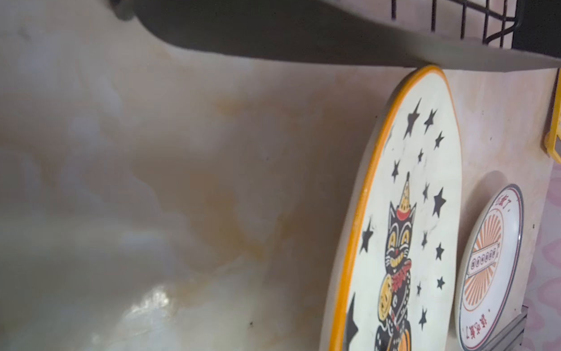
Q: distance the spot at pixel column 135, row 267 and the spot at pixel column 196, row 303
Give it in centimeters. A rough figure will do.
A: About 3cm.
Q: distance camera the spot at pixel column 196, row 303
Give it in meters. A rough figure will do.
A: The spot at pixel column 196, row 303 sits about 0.13m away.
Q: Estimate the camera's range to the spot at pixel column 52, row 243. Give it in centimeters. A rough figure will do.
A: Roughly 10cm from the viewpoint.
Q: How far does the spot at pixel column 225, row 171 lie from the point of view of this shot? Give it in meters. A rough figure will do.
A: Estimated at 0.13m.
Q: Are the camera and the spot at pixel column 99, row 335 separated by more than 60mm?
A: yep
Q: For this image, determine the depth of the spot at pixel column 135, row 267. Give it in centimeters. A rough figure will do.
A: Estimated at 11cm.
